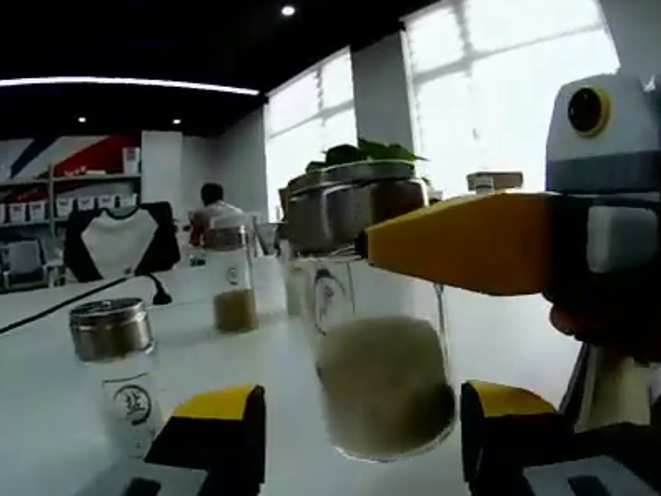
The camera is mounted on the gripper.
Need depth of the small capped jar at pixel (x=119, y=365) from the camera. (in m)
Approximately 0.14 m.

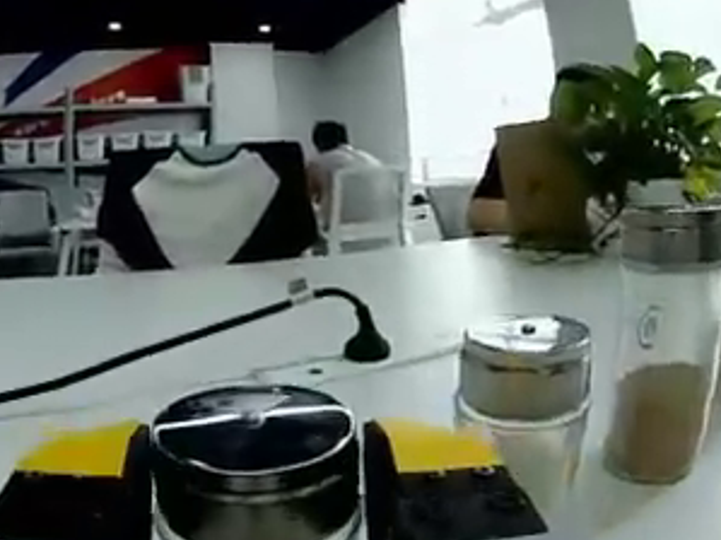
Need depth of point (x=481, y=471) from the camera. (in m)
Approximately 0.09 m.

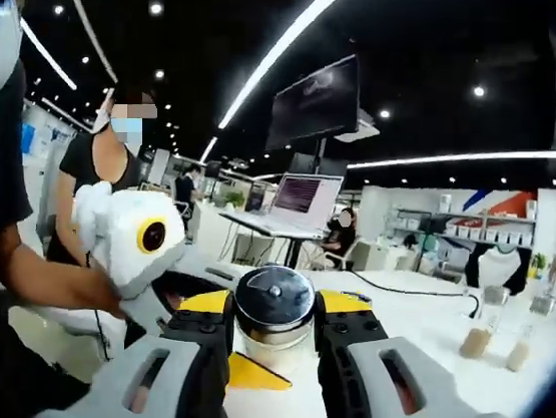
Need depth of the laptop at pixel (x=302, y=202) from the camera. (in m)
Approximately 0.89 m.

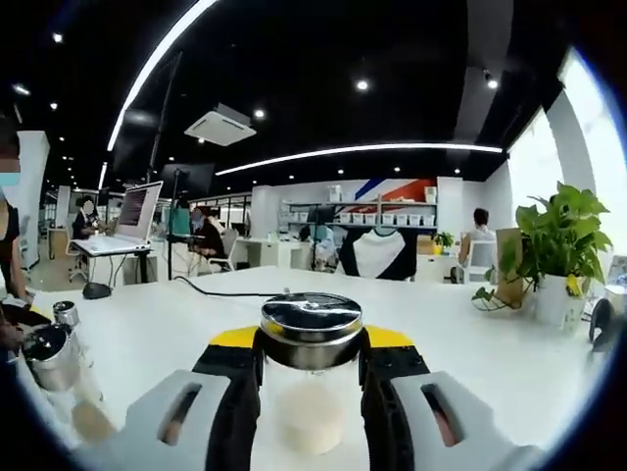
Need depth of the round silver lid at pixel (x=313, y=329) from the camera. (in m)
Approximately 0.08 m.

